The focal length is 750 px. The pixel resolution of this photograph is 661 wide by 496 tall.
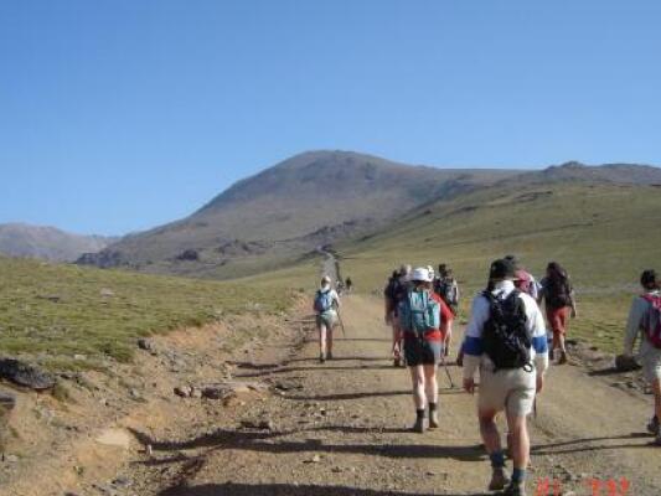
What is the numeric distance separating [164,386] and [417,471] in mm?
8360

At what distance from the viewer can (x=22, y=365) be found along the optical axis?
13.0 metres

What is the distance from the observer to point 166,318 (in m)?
25.1

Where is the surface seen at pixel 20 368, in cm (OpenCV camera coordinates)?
(-524, 205, 1284)

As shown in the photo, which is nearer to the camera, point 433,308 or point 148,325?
point 433,308

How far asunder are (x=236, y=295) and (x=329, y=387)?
104 feet

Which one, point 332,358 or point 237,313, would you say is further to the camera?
point 237,313

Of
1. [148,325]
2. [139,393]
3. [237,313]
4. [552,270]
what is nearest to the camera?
[139,393]

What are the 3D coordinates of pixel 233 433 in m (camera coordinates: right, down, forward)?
(-1.53, 2.94, 11.91)

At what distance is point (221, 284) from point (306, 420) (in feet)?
170

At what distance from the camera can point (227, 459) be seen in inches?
395

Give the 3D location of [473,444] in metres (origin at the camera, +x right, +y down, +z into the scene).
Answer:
(1.95, 2.69, 10.19)

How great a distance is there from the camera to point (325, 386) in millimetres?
16074

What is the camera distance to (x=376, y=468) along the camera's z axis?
30.4 ft

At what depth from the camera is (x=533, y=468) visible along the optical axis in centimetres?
909

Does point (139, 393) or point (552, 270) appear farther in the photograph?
point (552, 270)

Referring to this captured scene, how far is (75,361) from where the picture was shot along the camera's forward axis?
14810mm

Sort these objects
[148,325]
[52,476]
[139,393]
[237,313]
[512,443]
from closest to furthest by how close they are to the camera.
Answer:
[512,443] → [52,476] → [139,393] → [148,325] → [237,313]

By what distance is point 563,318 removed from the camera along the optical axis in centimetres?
1755

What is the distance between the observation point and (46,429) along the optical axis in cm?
1131

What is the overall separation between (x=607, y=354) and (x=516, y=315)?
13915mm

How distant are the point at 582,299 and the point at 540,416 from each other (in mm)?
49430

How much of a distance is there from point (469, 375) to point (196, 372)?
1178cm
